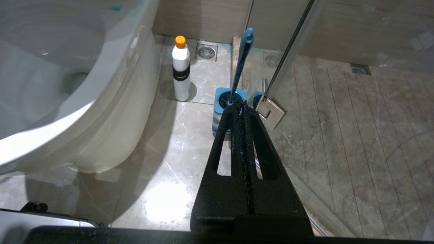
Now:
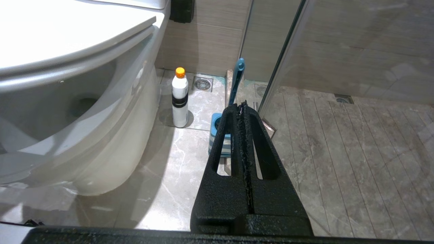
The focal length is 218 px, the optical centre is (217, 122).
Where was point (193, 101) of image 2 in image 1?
[196, 72]
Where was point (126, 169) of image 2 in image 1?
[127, 147]
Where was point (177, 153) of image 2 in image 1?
[179, 129]
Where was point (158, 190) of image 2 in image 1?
[160, 168]
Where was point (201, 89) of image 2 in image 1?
[205, 58]
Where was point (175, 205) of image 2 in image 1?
[177, 182]
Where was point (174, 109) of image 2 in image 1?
[175, 82]
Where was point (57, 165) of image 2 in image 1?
[46, 153]
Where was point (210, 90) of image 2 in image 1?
[214, 59]
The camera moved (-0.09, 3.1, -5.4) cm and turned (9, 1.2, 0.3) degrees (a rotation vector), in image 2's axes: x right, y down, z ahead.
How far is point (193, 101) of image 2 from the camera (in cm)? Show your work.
Match in image 1: (196, 72)
Lens distortion: small
Without the rotation = (196, 72) rotated by (-9, -1.2, -0.3) degrees = (192, 107)
Parallax in y = 107 - 101 = 6 px, too small to triangulate
Depth: about 103.4 cm
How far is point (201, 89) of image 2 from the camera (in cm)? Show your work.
Match in image 1: (205, 58)
Lens distortion: small
Without the rotation = (205, 58) rotated by (-9, -1.2, -0.3) degrees = (201, 94)
Parallax in y = 94 - 89 = 5 px, too small to triangulate
Depth: about 109.7 cm
